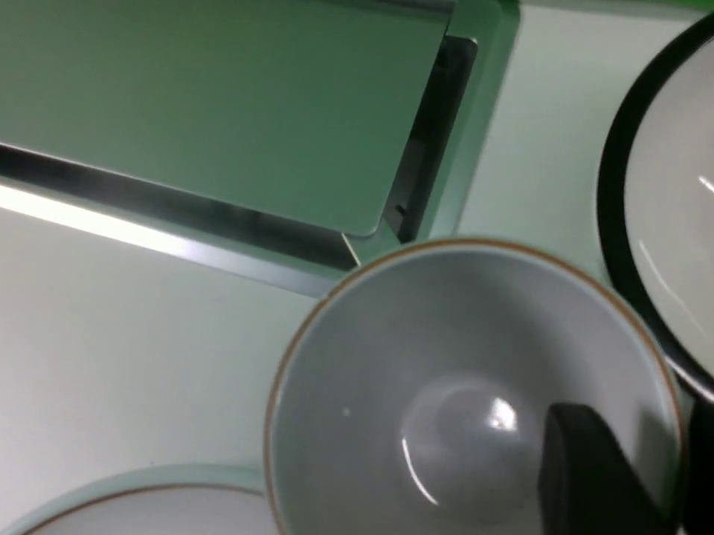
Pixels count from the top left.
Input: Find the distance between the spot at column 361, row 374 and the camera.
Output: approximately 0.140 m
Input: Depth of the spot at column 164, row 307 from the viewer?
Output: approximately 0.220 m
Input: Can you tell how far the spot at column 111, row 244 is from the camera?
Output: approximately 0.231 m
Input: I want to know how far the spot at column 460, row 148 is from the camera.
Output: approximately 0.211 m
Input: At what distance from the camera does the spot at column 610, row 108 appear?
Output: approximately 0.205 m
Input: I'd like the distance from the camera to the spot at column 169, row 414.
Output: approximately 0.209 m
Input: So how far is the spot at column 460, row 148 from the spot at column 361, row 374?
Output: approximately 0.098 m
Input: In this picture, how far from the camera is the spot at column 573, row 70?
Output: approximately 0.212 m
